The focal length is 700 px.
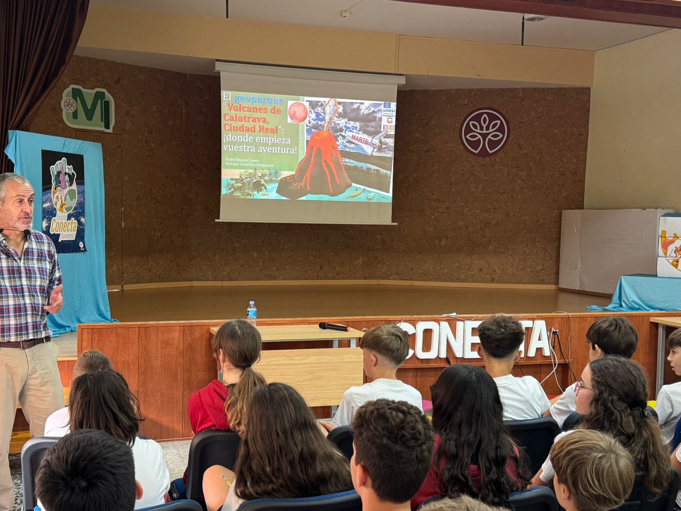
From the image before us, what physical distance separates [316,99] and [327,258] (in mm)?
2838

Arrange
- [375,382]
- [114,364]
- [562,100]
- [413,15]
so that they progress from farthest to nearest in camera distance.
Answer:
[562,100]
[413,15]
[114,364]
[375,382]

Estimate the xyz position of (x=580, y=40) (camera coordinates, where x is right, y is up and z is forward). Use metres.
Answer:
(3.23, 2.88, 9.78)

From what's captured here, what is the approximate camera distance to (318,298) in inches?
345

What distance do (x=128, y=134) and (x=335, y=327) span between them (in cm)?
545

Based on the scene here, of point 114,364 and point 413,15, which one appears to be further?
point 413,15

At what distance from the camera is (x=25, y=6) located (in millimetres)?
4880

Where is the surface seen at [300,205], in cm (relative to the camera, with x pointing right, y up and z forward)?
(-51, 64, 900)

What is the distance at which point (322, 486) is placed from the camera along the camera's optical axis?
1.81 m

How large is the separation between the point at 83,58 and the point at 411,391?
7.20 metres

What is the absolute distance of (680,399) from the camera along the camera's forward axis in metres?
3.05

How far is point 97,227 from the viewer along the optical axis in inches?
253

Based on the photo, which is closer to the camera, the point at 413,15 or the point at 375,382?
the point at 375,382

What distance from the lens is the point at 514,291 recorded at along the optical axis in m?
10.7

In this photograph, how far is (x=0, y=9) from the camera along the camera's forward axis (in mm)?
4769

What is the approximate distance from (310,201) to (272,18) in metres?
2.25

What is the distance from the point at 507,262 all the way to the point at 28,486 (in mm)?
9503

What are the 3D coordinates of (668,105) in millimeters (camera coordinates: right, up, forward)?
(4176, 1906, 9287)

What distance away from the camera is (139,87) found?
9.13 m

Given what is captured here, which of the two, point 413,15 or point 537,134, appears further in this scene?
point 537,134

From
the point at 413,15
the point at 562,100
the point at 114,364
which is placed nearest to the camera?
the point at 114,364

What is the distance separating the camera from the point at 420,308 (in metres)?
7.96

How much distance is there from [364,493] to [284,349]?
338cm
